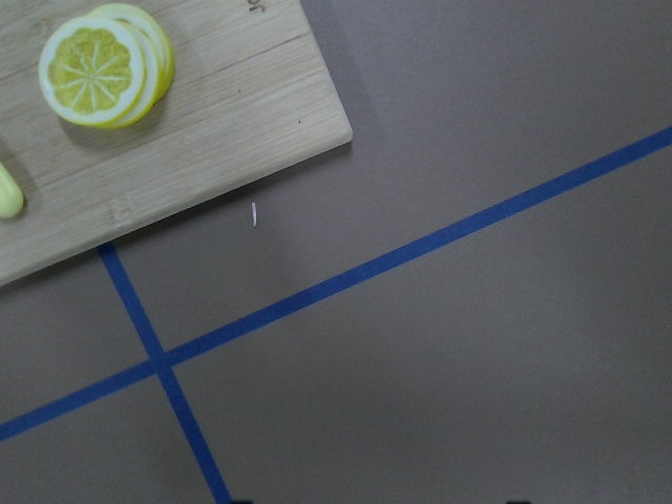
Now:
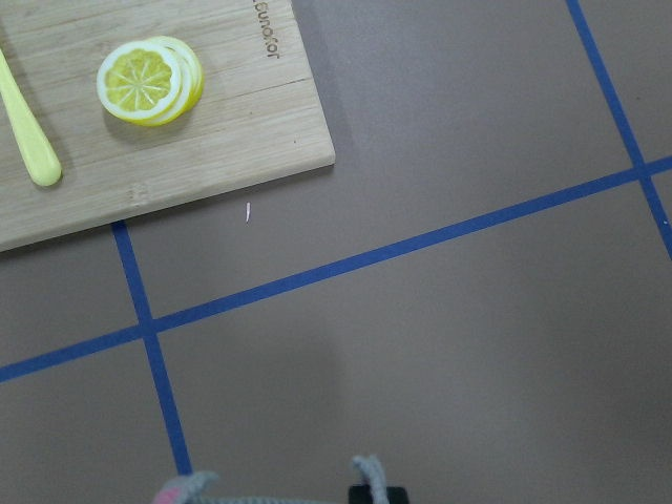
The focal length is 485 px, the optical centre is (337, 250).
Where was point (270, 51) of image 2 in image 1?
[252, 4]
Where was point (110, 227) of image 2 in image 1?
[96, 251]
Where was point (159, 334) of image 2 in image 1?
[174, 367]
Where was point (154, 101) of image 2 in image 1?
[115, 96]
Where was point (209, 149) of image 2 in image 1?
[195, 145]
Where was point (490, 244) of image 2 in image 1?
[555, 218]
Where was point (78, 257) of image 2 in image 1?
[67, 291]
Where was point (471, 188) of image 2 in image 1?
[527, 150]
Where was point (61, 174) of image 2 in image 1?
[24, 201]
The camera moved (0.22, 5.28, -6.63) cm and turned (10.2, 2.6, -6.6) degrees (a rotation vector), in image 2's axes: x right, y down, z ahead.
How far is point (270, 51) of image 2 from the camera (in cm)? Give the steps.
Match in image 1: (252, 4)
Lens distortion: small
Corrected for the turn = (252, 4) rotated by (-10.2, -2.6, 6.6) degrees = (258, 94)
Parallax in y = 94 - 51 = 43 px
Pixels from centre = 94 - 250 = -156 px
Depth = (focal length * move down - pixels from centre * move ahead) / parallax = (485 * 5.28 - (-156) * (-6.63)) / 43 = (2560.8 - 1034.28) / 43 = 1526.52 / 43 = 35.5 cm
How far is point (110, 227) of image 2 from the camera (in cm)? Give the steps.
Match in image 1: (96, 251)
Lens distortion: small
Corrected for the turn = (96, 251) rotated by (-10.2, -2.6, 6.6) degrees = (61, 309)
Parallax in y = 309 - 227 = 82 px
Pixels from centre = 309 - 250 = 59 px
Depth = (focal length * move down - pixels from centre * move ahead) / parallax = (485 * 5.28 - 59 * (-6.63)) / 82 = (2560.8 - (-391.17)) / 82 = 2951.97 / 82 = 36.0 cm
